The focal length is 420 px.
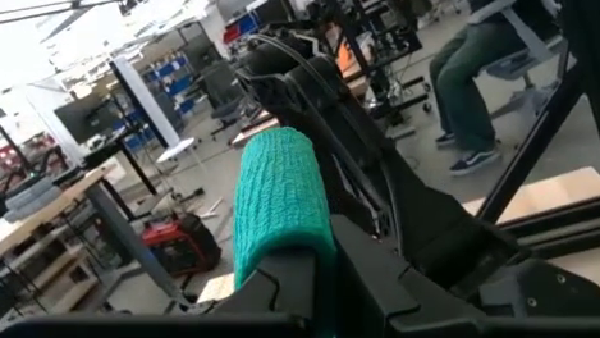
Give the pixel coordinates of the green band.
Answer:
[279, 202]

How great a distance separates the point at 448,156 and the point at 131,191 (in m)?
3.495

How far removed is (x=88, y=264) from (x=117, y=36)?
3.229m

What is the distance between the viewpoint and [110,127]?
423.1cm

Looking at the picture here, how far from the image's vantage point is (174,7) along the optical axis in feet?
15.987

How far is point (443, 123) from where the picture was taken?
2522 millimetres

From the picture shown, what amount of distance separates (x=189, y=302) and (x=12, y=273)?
977 mm

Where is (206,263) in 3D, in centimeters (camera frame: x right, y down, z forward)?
(-62.5, 62.7, 275.4)

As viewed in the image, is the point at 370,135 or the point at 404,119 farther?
the point at 404,119

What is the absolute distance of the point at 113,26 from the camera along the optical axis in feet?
15.609

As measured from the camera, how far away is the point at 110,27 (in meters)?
4.745

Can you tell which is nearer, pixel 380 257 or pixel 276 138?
pixel 380 257

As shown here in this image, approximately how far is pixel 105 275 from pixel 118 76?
174.5 centimetres

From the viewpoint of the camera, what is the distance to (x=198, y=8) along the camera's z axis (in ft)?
16.019

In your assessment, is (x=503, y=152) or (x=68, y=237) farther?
(x=68, y=237)

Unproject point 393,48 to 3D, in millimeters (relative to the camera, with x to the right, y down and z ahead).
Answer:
(510, -664, 2279)

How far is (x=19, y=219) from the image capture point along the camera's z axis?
188.5cm

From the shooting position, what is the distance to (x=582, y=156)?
74.74 inches
